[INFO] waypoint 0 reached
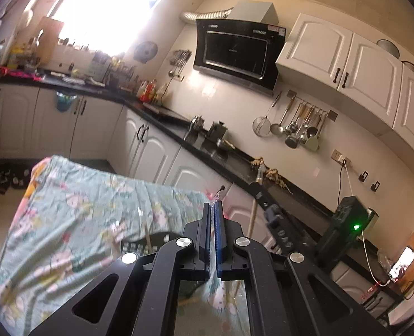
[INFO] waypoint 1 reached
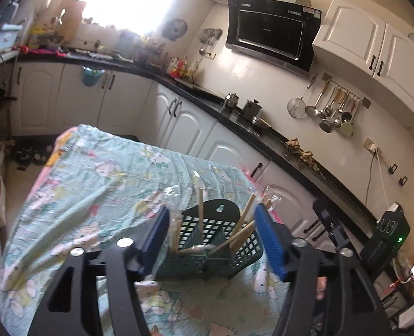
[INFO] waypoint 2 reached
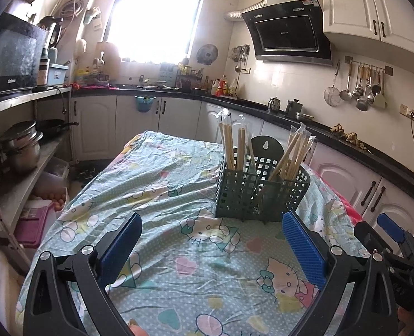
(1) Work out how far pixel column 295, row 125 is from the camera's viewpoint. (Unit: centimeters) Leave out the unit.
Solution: 81.6
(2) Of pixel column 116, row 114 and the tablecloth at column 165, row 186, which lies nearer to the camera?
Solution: tablecloth at column 165, row 186
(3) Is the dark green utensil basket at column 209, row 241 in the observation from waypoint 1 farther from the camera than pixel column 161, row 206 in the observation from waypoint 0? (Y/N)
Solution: N
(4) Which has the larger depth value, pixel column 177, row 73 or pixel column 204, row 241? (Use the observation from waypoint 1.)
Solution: pixel column 177, row 73
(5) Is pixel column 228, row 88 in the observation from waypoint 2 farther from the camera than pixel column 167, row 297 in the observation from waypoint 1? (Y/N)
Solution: Y
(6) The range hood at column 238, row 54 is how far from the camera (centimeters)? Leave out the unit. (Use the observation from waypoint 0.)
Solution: 119.9
